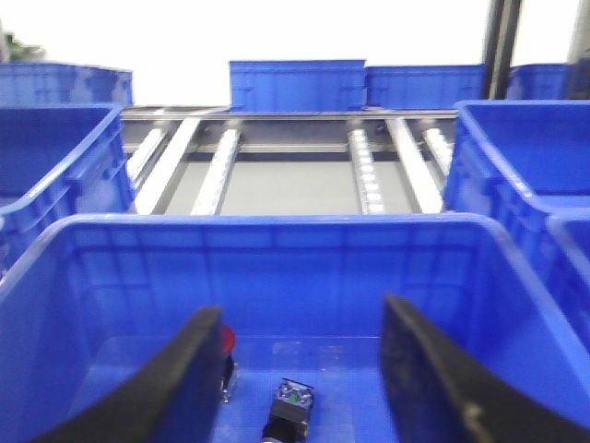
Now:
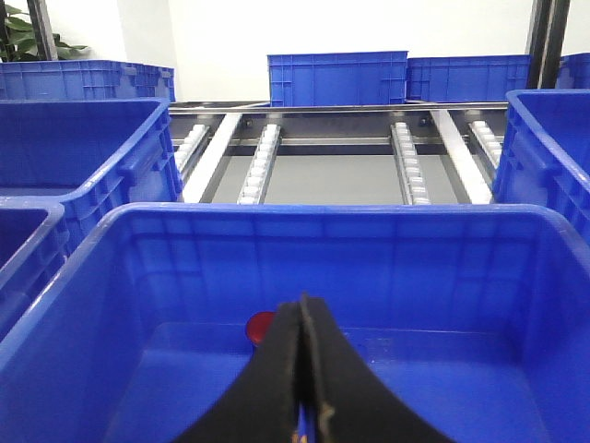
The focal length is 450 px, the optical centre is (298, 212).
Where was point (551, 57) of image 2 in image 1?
[502, 67]
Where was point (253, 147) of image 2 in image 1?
[211, 154]
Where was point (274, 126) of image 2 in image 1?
[233, 133]
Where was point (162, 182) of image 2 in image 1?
[113, 190]
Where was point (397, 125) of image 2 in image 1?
[354, 132]
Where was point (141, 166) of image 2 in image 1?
[89, 175]
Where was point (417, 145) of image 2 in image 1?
[373, 152]
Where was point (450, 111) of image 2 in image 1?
[405, 119]
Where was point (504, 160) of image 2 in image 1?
[453, 168]
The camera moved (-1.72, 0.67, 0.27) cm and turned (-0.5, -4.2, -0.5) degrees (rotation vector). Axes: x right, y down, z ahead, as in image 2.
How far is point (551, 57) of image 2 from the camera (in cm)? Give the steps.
Same point in image 1: (502, 67)
Lens distortion: small
Without the rotation = (502, 67) rotated by (0.5, 4.2, 0.5) degrees = (545, 59)
Shift in x = 545 - 551 = -6 px, too small to triangulate
Depth by eye ≈ 147.7 cm
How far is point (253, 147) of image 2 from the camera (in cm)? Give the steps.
Same point in image 1: (211, 154)
Lens distortion: small
Without the rotation = (211, 154) rotated by (0.5, 4.2, 0.5) degrees = (245, 150)
Shift in x = 245 - 253 = -8 px, too small to triangulate
Depth by eye ≈ 99.1 cm
